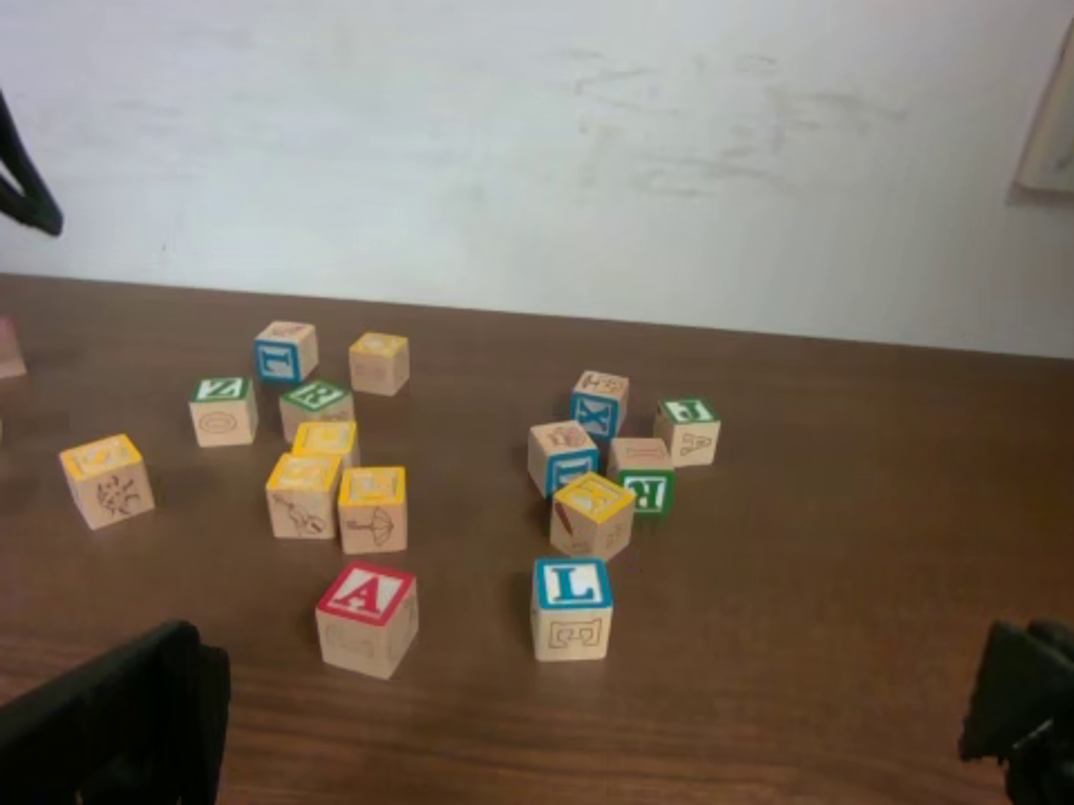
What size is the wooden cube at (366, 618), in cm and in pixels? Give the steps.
True size ~ 4.0 cm
Edge pixels: (354, 669), (379, 569)
Size in the image = sqrt((379 - 354)**2 + (669 - 569)**2) = 103 px
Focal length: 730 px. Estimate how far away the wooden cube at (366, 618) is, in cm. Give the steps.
Depth = focal length * true size / size in the image = 730 * 4.0 / 103 = 28.3 cm
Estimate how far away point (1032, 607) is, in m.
0.36
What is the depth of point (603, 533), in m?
0.35
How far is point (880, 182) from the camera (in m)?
0.58
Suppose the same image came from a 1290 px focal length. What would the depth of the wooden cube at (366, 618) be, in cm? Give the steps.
Depth = focal length * true size / size in the image = 1290 * 4.0 / 103 = 50.1 cm
